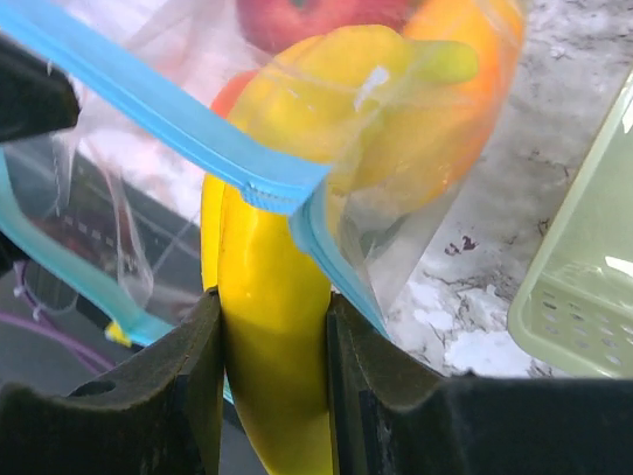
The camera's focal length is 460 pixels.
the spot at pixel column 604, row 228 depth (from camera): 10.6 inches.
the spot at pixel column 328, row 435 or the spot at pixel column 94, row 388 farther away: The spot at pixel column 328, row 435.
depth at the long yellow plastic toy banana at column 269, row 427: 5.1 inches.
